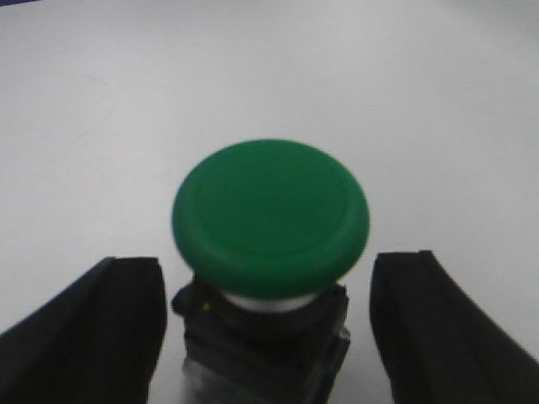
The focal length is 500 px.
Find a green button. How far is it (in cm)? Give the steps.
Pixel: (271, 215)
Edges: (172, 219), (368, 219)
Size in the image = 368 - 172 = 196 px
Actual size ≈ 3.7 cm
Distance from the camera = focal length * actual size / size in the image = 500 * 3.7 / 196 = 9.4 cm
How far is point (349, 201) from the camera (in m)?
0.095
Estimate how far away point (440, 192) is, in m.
0.201
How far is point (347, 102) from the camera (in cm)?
24.9
